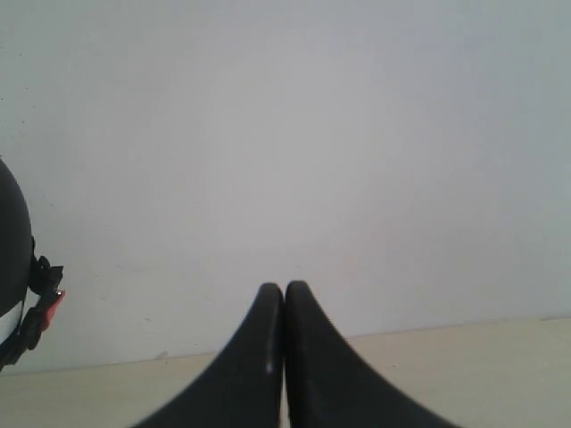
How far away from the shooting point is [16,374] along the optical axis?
2.410ft

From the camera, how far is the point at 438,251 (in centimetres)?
66.5

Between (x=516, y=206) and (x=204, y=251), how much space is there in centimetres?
46.7

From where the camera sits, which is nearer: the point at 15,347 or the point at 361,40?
the point at 15,347

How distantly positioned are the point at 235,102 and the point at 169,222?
20.8 cm

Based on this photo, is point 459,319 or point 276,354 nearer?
point 276,354

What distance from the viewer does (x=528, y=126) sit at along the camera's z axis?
2.034ft

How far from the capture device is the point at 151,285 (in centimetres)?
69.4

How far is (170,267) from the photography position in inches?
27.03

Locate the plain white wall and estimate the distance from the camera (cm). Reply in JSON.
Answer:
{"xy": [357, 135], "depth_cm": 62.9}

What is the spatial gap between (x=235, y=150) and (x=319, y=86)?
15.0cm

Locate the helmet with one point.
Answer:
[10, 240]

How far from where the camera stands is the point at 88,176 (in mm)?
658

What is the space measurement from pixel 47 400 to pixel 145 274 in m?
0.220

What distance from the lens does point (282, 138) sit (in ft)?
2.080

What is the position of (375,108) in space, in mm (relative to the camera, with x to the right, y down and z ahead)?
(128, -123, 620)

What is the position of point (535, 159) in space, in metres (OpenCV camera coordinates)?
(0.357, -0.052, 0.630)

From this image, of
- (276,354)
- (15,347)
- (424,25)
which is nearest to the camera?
(276,354)

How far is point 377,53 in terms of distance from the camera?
603 millimetres
